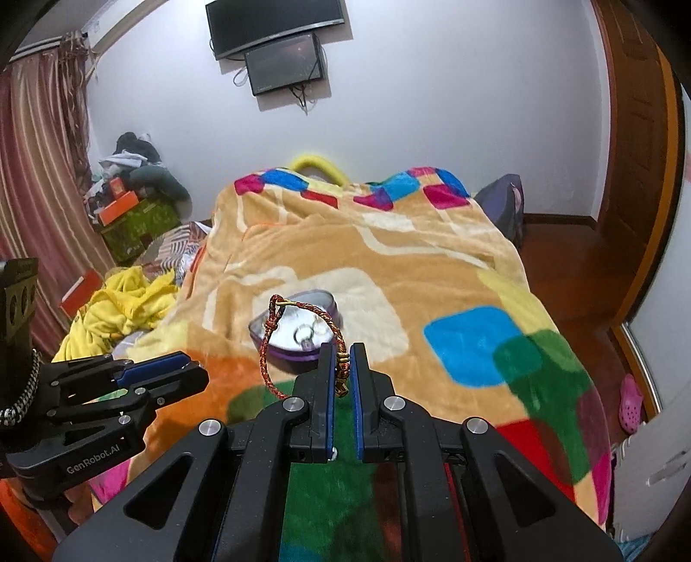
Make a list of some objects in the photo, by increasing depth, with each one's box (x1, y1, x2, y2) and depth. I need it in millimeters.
purple jewelry box: [248, 290, 342, 374], 233 mm
silver ring: [293, 324, 314, 350], 242 mm
colorful patterned blanket: [127, 168, 611, 562], 288 mm
orange box: [99, 191, 139, 226], 1122 mm
dark gray backpack: [475, 174, 524, 249], 1150 mm
yellow foam tube: [288, 154, 351, 186], 1410 mm

